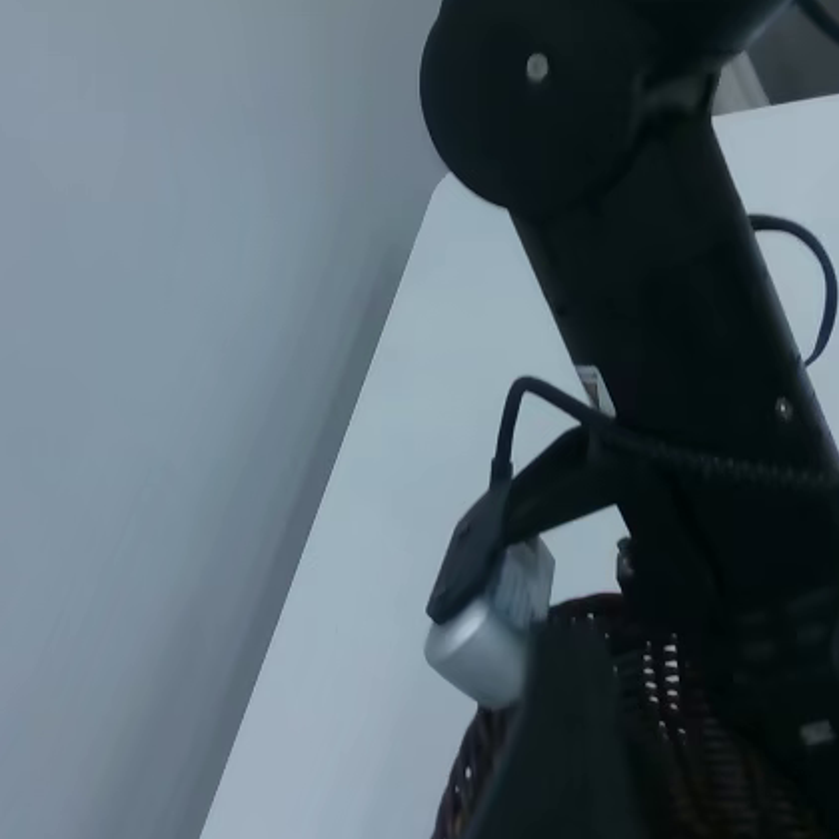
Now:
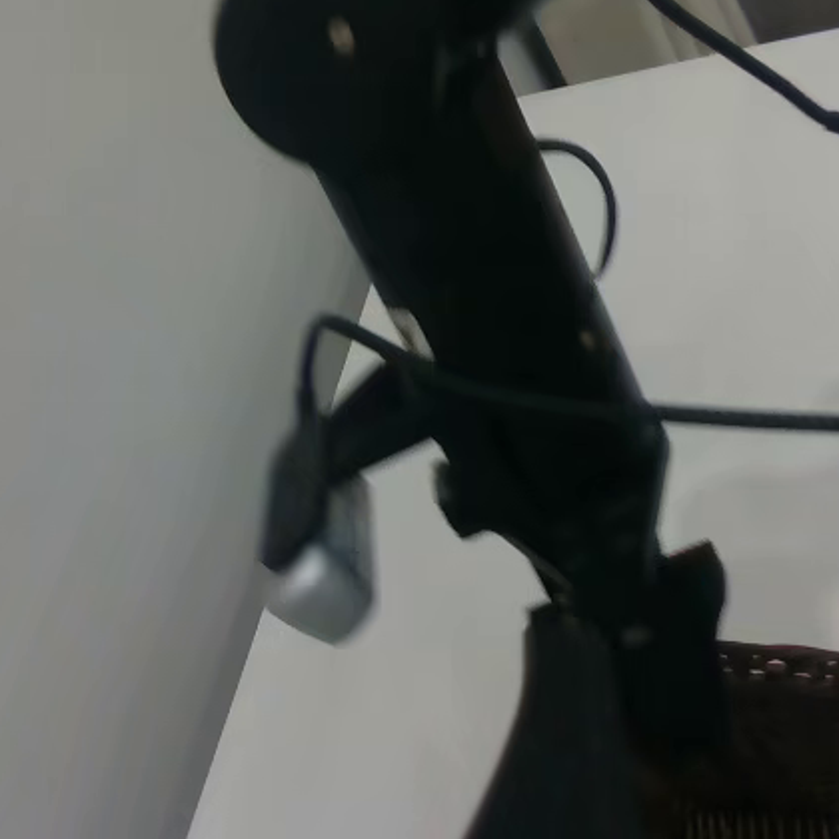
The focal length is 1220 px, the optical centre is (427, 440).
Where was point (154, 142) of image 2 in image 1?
[174, 189]
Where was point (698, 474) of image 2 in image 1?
hidden
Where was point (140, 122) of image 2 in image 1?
[161, 169]
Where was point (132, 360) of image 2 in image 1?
[145, 402]
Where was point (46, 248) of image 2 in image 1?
[65, 290]
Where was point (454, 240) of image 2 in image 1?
moved
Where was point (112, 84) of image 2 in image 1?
[135, 132]
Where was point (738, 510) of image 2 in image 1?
hidden
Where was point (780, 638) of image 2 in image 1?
hidden
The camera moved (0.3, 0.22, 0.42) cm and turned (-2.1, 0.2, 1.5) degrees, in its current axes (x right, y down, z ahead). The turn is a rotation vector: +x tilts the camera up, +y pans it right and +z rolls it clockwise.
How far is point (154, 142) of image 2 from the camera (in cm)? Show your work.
Same point in image 1: (174, 189)
Lens distortion: small
Corrected for the turn = (174, 189) rotated by (2.1, -0.2, -1.5) degrees = (160, 149)
Parallax in y = 149 - 142 = 7 px, too small to triangulate
Estimated depth: about 81.1 cm
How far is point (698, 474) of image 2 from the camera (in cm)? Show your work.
Same point in image 1: hidden, so can't triangulate
Estimated depth: about 68.3 cm
